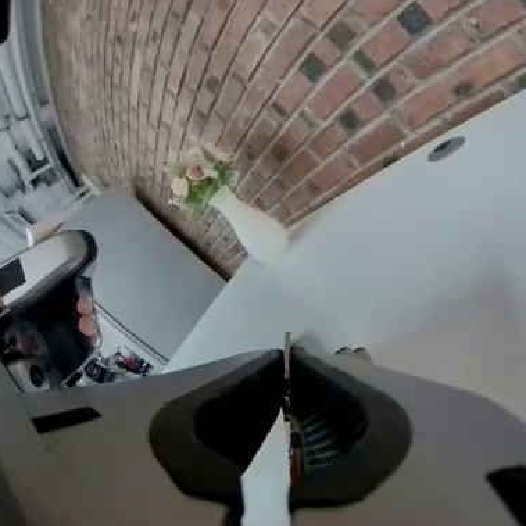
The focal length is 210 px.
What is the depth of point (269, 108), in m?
0.420
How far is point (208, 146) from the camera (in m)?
0.404
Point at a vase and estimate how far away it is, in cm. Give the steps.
Location: (261, 233)
Opposite edges: (236, 235), (260, 211)
Size in the image = √((260 - 236)² + (235 - 211)²) = 34 px
True size ≈ 8.1 cm
Depth = focal length · true size / size in the image = 210 · 8.1 / 34 = 50.0 cm
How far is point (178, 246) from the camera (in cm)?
106.2
